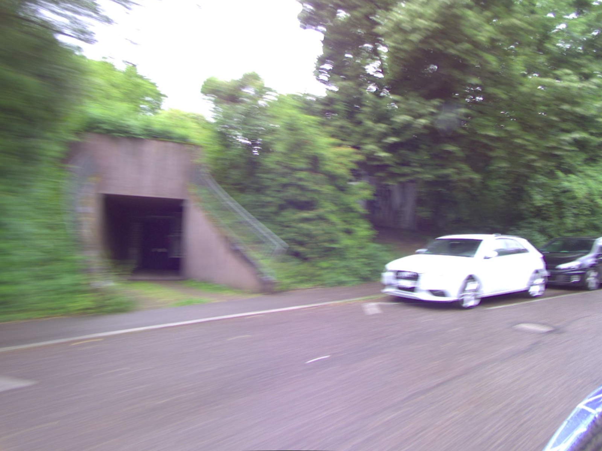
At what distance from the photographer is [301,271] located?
9.85 metres

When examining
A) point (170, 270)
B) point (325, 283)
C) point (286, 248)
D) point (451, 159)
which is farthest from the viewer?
point (170, 270)

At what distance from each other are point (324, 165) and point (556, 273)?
674 cm

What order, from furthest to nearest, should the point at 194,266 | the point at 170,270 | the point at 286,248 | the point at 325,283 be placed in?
the point at 170,270 > the point at 194,266 > the point at 286,248 > the point at 325,283

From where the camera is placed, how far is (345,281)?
10.2 m

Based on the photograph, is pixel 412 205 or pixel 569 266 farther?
pixel 412 205

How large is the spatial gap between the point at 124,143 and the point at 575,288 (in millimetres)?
16332

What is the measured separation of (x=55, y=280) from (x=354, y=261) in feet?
23.2

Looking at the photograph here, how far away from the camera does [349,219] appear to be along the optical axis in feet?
38.1

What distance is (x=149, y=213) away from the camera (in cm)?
2129

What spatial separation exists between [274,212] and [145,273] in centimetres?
950

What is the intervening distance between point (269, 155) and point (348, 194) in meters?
2.70

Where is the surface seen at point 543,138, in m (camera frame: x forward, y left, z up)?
(11.14, -7.10, 2.45)

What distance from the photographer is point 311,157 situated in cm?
1138

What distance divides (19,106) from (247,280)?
5899 mm

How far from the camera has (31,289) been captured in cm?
615

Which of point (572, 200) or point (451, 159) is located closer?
point (451, 159)

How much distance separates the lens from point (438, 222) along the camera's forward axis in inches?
637

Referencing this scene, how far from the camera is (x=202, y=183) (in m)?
16.5

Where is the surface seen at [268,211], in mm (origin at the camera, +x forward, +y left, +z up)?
(11831, 1043, 449)

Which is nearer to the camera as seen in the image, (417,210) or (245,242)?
(245,242)

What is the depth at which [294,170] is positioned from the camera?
10402mm

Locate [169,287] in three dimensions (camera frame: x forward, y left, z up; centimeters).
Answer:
(1149, 407, -185)
